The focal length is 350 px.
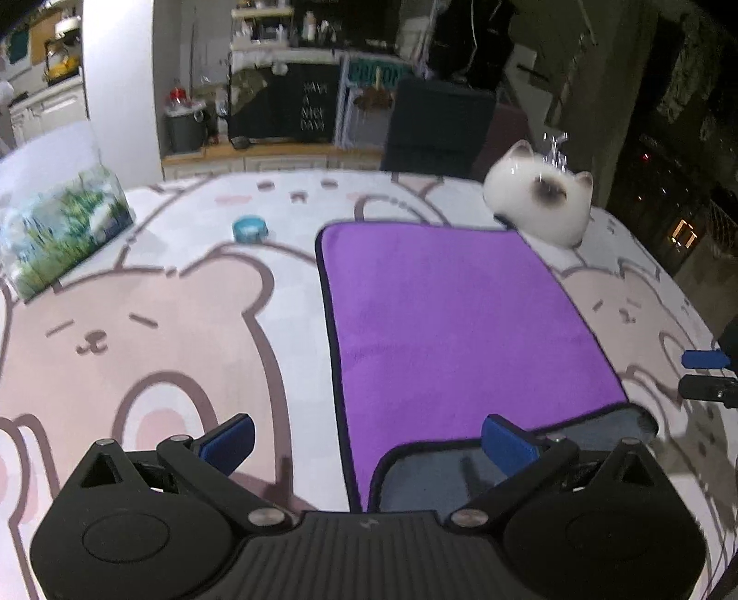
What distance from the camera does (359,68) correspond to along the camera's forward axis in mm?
1400

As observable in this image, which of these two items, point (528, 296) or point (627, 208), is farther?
point (627, 208)

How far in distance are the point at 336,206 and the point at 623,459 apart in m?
0.40

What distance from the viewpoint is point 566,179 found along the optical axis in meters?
0.39

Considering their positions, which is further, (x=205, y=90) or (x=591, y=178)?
(x=205, y=90)

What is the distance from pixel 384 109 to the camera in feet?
5.24

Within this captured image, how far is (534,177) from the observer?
402 mm

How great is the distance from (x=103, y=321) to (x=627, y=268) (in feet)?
2.40

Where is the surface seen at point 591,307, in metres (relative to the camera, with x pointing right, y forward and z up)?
(0.281, 0.367, 0.038)

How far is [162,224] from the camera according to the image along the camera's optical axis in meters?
0.34

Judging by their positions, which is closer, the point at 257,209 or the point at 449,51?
the point at 257,209

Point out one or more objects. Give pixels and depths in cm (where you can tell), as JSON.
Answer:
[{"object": "purple towel", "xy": [457, 314], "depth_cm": 30.7}, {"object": "grey underside", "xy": [434, 480], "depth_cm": 19.5}, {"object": "plastic bag", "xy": [60, 226]}, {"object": "table", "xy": [139, 333], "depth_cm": 24.6}, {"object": "small teal ring", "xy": [249, 229]}, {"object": "white cat-shaped ornament", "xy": [540, 208], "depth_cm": 41.3}]

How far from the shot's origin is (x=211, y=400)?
223 millimetres

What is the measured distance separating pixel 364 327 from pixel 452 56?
6.130 feet

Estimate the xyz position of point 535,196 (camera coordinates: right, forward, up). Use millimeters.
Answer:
(232, 409, 195)

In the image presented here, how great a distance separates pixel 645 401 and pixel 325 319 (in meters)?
0.35

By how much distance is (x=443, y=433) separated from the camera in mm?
230

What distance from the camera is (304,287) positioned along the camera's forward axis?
1.008 ft
